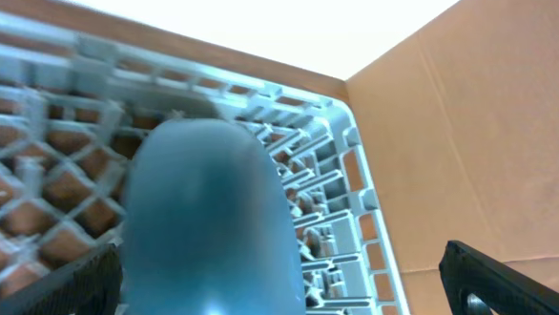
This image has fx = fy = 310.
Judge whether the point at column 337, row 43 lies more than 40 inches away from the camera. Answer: nope
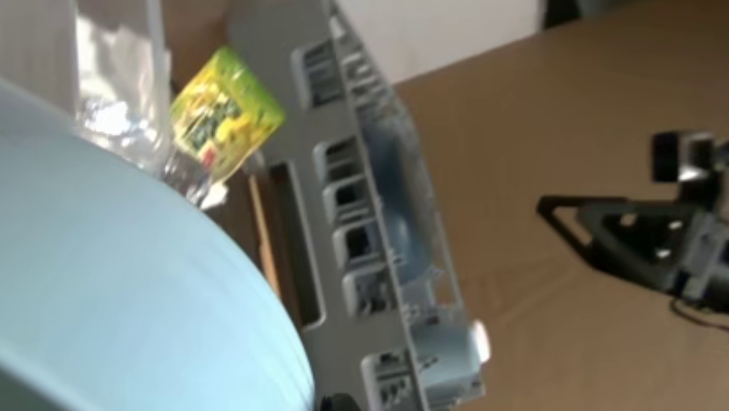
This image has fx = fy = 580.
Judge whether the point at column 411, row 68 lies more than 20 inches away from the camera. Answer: yep
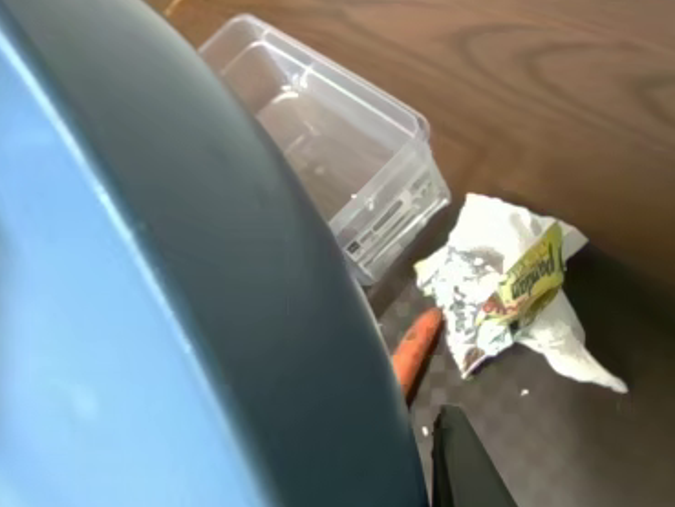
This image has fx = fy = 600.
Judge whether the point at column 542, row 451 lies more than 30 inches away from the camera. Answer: nope
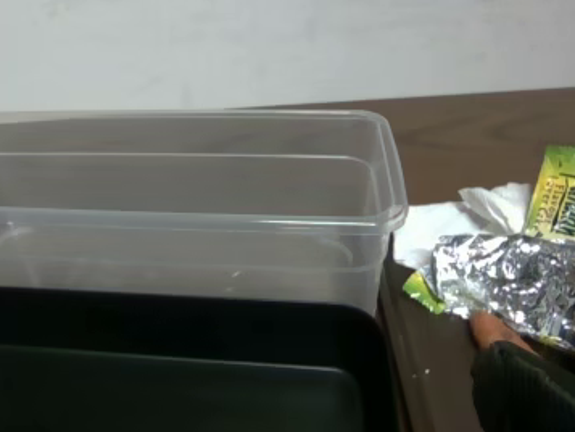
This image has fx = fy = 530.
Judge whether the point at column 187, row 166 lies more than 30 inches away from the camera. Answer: nope
